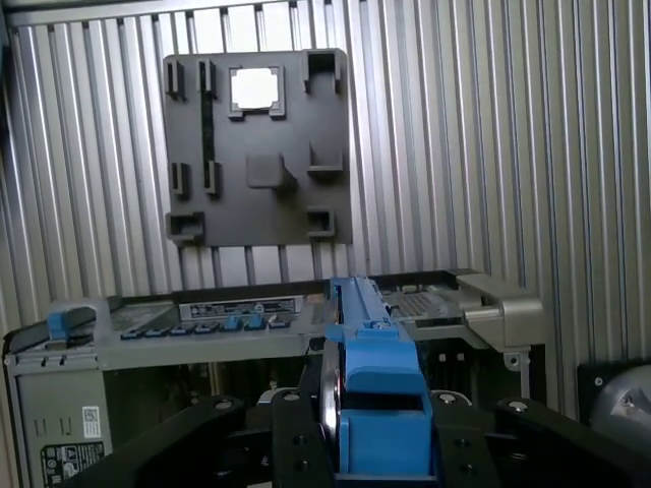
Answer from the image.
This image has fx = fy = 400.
### Quick check: how far is the grey fixture plate at [259, 219] from point [425, 413]? Measure in millimeters. Leave out the unit.
385

### What's the z-distance of the grey fixture plate at [259, 219] from the camera? Measure in millimeters. Leave out the unit.
465

### 200 millimetres: is the disk at [372, 397] farther than that from the camera? Write 1 for yes and 0 for no.
0

